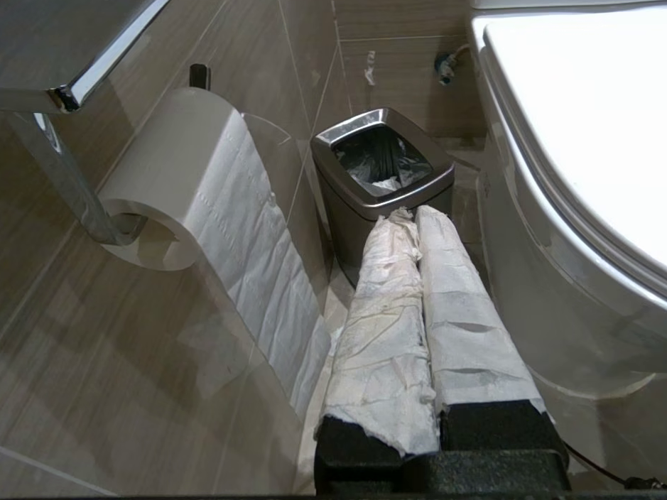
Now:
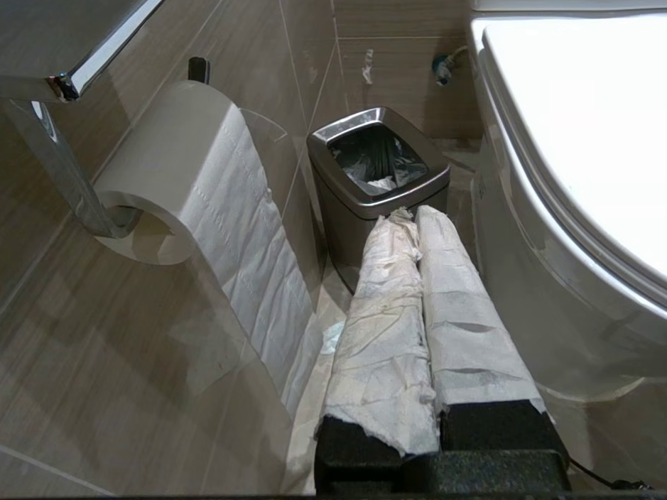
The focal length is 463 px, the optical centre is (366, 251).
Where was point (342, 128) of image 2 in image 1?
[346, 130]
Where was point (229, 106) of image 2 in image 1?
[231, 111]
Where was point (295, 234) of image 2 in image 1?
[301, 237]
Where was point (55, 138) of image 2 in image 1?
[58, 149]
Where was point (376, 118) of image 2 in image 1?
[379, 119]
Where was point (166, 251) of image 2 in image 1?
[171, 257]
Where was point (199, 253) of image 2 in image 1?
[204, 258]
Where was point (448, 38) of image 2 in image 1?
[450, 37]
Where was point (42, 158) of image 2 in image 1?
[47, 168]
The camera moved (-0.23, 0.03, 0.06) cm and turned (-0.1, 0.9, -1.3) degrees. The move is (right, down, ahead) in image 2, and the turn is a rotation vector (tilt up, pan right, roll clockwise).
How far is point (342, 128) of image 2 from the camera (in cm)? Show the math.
Match in image 1: (346, 130)
Lens distortion: small
Corrected for the turn = (346, 130) rotated by (0.1, -0.9, 1.3) degrees = (341, 129)
Parallax in x = 341 − 342 = -1 px, too small to triangulate
Depth ≈ 78.1 cm
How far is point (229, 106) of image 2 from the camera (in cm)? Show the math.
Match in image 1: (231, 111)
Lens distortion: small
Corrected for the turn = (231, 111) rotated by (0.1, -0.9, 1.3) degrees = (226, 106)
Parallax in x = 226 − 229 = -3 px, too small to triangulate
Depth ≈ 29.7 cm
